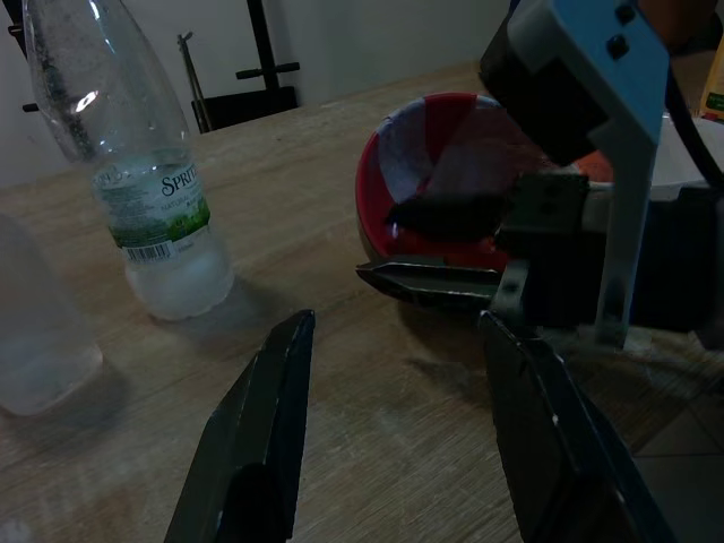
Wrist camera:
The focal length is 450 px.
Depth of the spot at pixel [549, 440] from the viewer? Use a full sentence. Seen from the camera, the spot at pixel [549, 440] lies at a depth of 2.8 inches.
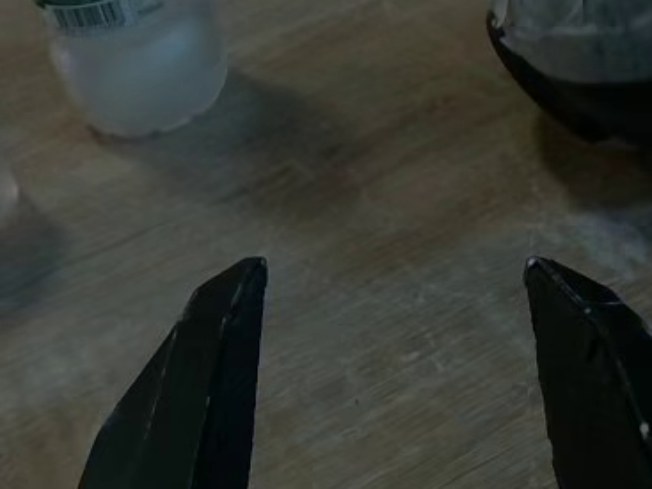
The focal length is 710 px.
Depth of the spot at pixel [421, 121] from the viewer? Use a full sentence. Seen from the camera, the spot at pixel [421, 121] lies at a depth of 9.8 inches.
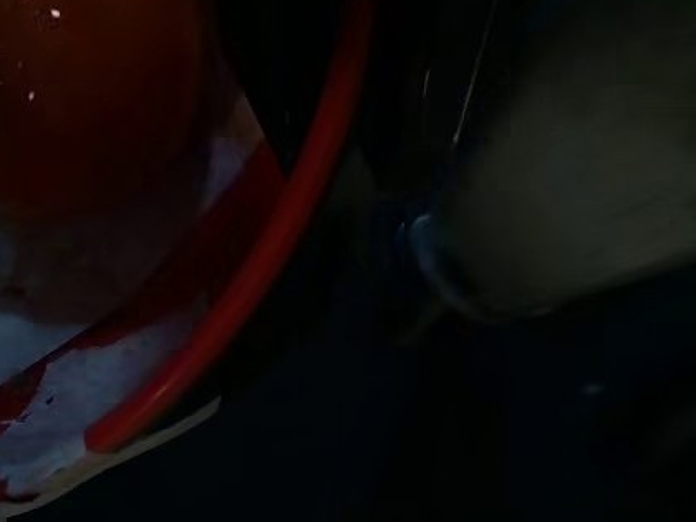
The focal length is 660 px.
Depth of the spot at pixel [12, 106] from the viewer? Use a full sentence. Seen from the camera, the spot at pixel [12, 106] lies at a depth of 3.5 inches.
